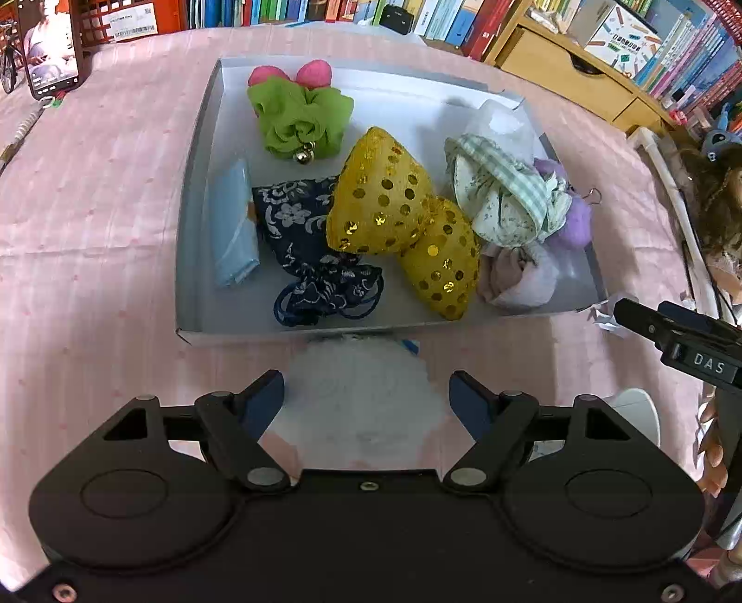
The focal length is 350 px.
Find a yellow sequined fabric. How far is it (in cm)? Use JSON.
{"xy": [377, 214], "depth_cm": 16.7}
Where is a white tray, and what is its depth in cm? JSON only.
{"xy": [421, 109], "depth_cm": 27.8}
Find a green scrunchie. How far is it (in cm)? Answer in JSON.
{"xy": [295, 116], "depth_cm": 18.8}
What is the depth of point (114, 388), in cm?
15.9
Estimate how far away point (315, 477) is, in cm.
6.0
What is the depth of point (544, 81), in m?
0.356
